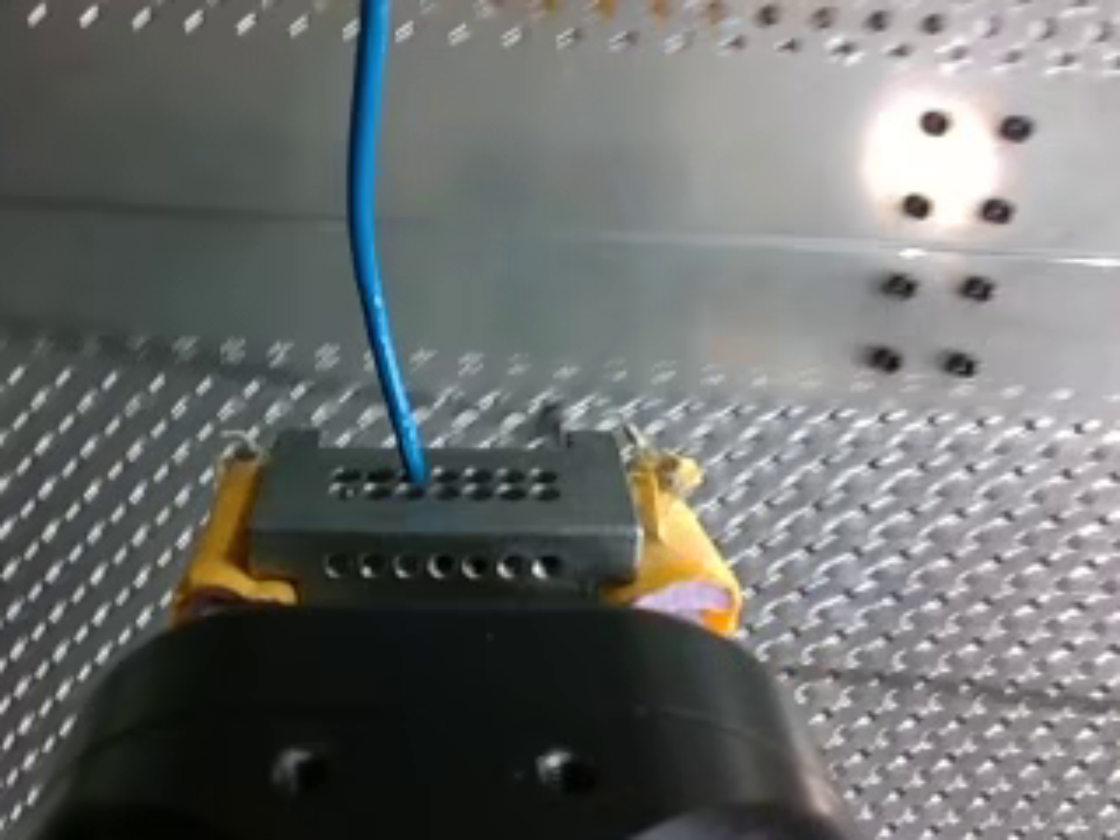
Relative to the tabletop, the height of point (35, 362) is 0 inches.
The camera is 17 inches above the tabletop.
